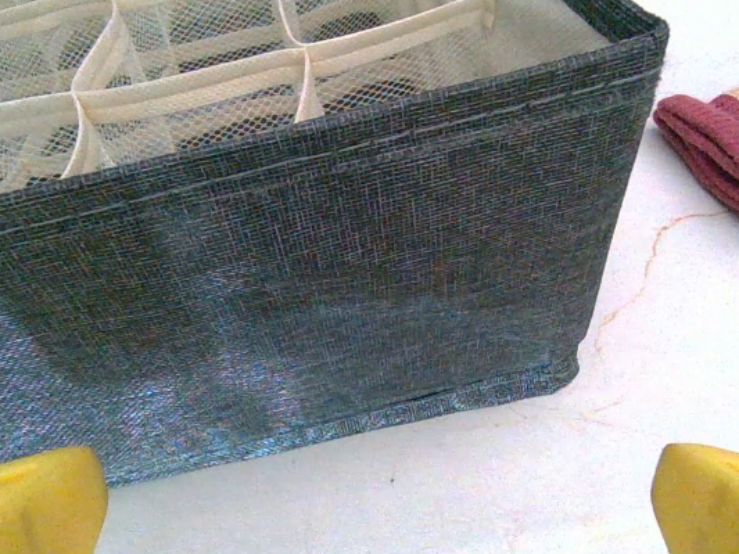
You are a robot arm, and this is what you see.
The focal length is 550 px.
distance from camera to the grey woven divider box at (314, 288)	0.117 m
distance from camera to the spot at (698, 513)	0.082 m
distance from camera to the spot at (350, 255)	0.112 m
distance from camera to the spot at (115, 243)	0.097 m
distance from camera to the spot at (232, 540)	0.147 m
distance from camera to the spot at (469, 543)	0.141 m
